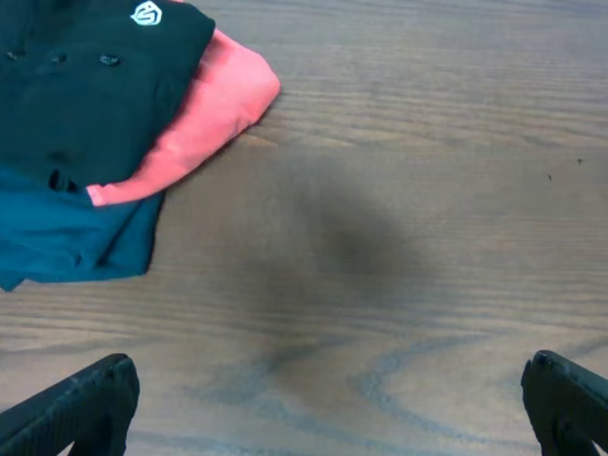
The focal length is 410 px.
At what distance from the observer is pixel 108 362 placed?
0.289ft

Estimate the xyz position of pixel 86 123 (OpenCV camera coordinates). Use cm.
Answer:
(-15.2, -7.4, 29.9)

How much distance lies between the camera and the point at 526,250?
0.33 m

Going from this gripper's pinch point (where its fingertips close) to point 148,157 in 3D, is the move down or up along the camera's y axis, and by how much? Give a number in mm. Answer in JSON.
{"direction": "up", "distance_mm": 89}

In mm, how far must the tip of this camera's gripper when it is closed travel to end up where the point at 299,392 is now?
219

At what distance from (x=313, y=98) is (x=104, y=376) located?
374mm

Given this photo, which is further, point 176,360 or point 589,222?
point 589,222

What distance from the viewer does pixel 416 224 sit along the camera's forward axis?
350 millimetres

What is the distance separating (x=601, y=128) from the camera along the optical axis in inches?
15.16

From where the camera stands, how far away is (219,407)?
0.30 meters

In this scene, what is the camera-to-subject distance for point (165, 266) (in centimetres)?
34.6

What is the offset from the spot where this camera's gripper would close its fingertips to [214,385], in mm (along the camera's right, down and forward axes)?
(-70, 81, 208)

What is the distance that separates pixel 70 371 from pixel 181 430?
9.6 cm

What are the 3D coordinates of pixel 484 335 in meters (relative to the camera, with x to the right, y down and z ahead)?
(0.139, 0.082, 0.306)

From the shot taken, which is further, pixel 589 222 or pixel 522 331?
pixel 589 222

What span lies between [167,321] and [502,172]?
317 mm

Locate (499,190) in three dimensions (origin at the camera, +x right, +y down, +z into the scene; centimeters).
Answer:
(17.8, -3.4, 36.1)

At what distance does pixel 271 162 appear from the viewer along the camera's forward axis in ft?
1.27

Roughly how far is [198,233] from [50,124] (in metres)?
0.13

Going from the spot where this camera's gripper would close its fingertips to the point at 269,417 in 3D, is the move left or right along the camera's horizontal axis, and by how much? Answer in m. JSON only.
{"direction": "left", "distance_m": 0.030}

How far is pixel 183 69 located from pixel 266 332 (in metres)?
0.21

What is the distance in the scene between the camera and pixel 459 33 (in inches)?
17.79

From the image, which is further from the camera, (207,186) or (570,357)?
(207,186)

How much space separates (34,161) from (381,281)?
270mm

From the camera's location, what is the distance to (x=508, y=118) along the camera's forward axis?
396 millimetres
